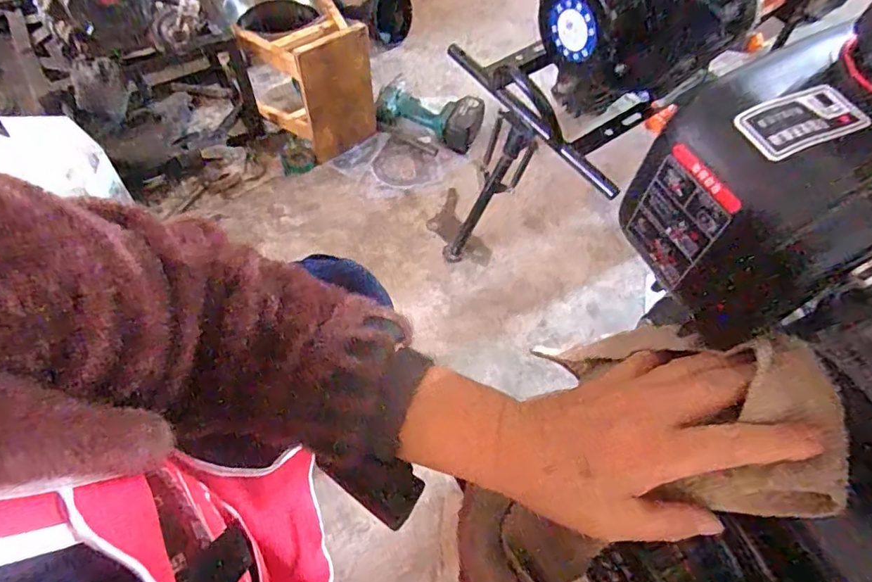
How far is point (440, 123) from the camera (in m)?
1.181
